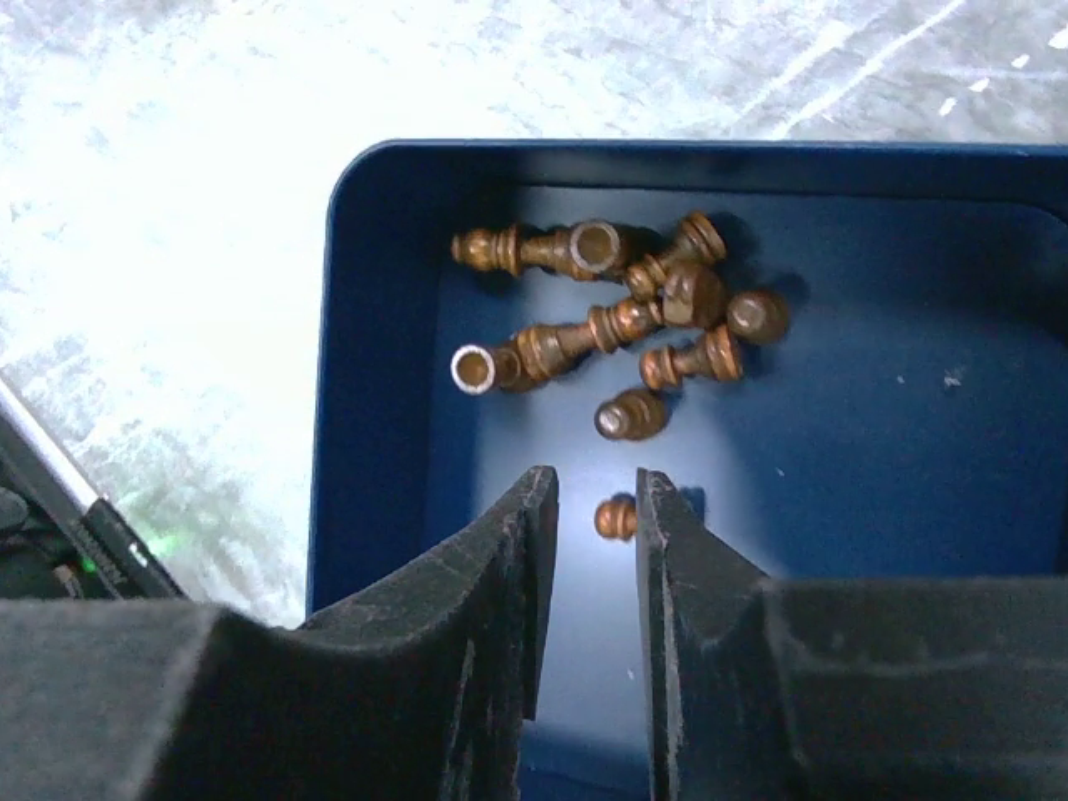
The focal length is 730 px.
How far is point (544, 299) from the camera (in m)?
0.221
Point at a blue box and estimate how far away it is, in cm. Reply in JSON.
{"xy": [931, 438], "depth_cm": 19.2}
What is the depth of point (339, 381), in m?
0.186
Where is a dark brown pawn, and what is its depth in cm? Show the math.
Location: (633, 416)
Edges: (599, 433), (663, 401)
Span in the image = sqrt((663 - 599)^2 + (433 - 401)^2) = 72 px
Physical span ≈ 2.1 cm
Distance = focal length * physical span / span in the image = 730 * 2.1 / 72 = 21.3 cm
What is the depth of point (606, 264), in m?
0.183
